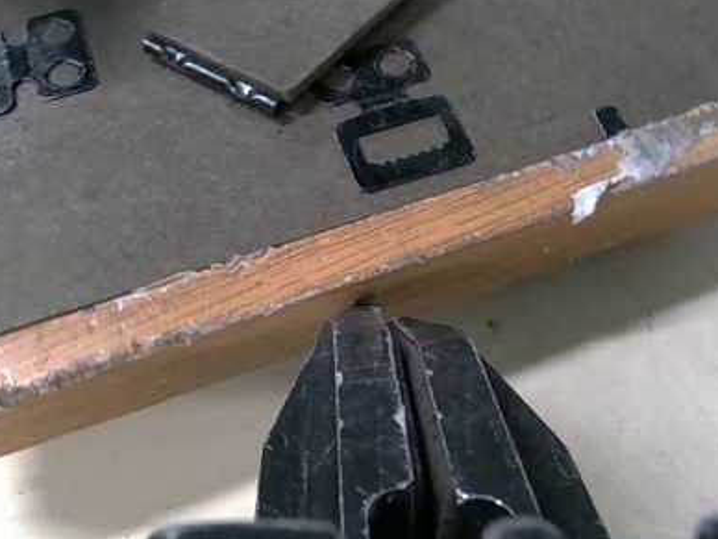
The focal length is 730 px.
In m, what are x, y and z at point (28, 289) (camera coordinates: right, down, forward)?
(-0.052, 0.003, 0.113)

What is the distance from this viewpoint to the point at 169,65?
5.39 inches

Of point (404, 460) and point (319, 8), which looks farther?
point (319, 8)

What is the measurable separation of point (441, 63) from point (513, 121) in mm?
19

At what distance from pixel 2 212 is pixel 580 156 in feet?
0.320

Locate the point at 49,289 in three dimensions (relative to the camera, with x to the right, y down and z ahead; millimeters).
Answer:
(-49, 3, 113)

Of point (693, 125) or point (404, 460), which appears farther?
point (693, 125)

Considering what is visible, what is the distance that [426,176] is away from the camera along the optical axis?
0.125 m

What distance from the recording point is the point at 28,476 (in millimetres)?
117

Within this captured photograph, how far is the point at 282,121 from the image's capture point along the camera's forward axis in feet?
0.428

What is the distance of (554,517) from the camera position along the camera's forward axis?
2.53 inches

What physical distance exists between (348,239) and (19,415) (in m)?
0.059

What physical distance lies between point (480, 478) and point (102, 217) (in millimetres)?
80

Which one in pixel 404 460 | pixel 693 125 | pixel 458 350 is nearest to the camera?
pixel 404 460

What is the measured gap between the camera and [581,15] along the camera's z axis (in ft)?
0.479

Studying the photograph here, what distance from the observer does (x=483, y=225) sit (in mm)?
119

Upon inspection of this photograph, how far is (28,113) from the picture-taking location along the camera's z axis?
131mm

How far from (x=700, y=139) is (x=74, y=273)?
0.108m

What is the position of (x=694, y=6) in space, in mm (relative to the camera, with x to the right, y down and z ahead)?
(65, -51, 146)

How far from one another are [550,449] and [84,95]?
10.4 centimetres

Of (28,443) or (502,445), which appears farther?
(28,443)

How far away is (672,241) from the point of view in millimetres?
140

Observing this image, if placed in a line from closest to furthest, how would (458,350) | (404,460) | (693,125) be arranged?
(404,460) → (458,350) → (693,125)
